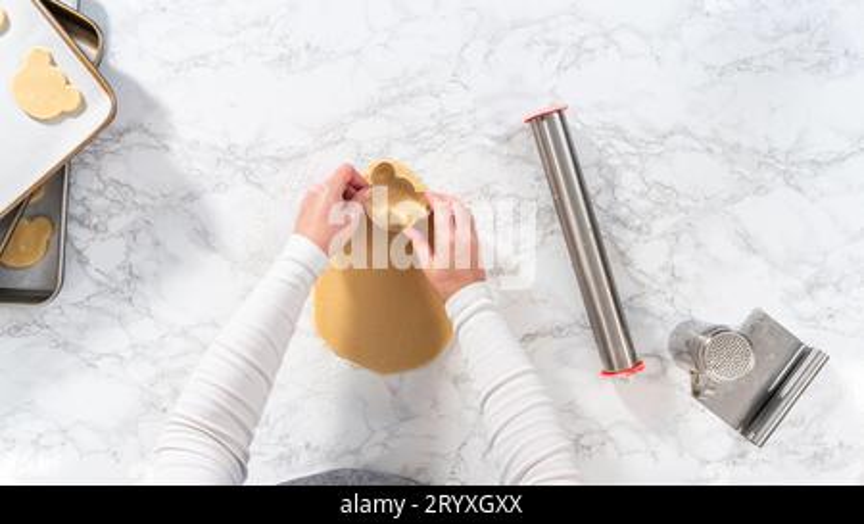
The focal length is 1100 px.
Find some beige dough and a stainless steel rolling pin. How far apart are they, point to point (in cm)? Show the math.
Beige dough: pixel (381, 313), depth ≈ 168.3 cm
Stainless steel rolling pin: pixel (584, 242), depth ≈ 164.5 cm
Offset across the image ≈ 32.6 cm
Depth offset = 168.3 - 164.5 = 3.8 cm
Distance = sqrt(offset across the image^2 + depth offset^2) = sqrt(32.6^2 + 3.8^2) = 32.8 cm
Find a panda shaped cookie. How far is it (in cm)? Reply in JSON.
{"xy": [45, 87], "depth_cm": 160.4}
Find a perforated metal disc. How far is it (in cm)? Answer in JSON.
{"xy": [726, 357], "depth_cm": 165.4}
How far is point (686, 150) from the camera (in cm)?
172.0
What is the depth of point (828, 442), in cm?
170.0
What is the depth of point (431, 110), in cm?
171.0
